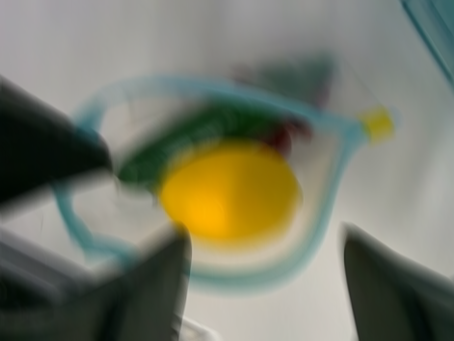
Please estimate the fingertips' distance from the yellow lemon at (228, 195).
65 millimeters
